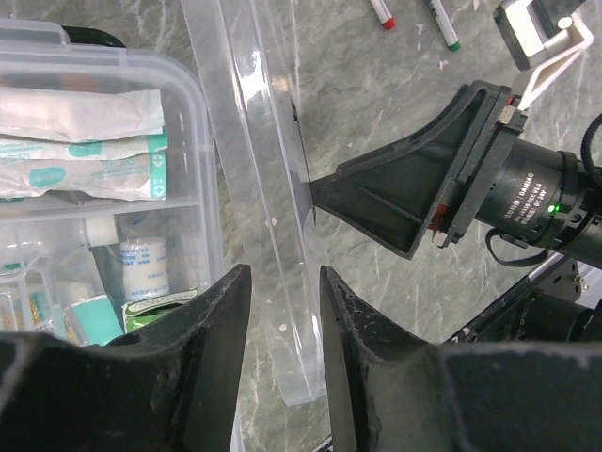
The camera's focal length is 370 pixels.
distance from camera to point x=155, y=236 in centimetres? No need to be exact.
Answer: 27
In terms of depth, which comes first from the camera: point x=458, y=411 or point x=426, y=104?
Answer: point x=458, y=411
distance camera point x=568, y=191
Use centimetres. No need to be exact.
Answer: 21
What distance separates point x=483, y=109 from the camera in centimetres? No need to be exact.
Answer: 18
Seen from the camera, which is farther off, point x=185, y=155 or point x=360, y=68?
Answer: point x=360, y=68
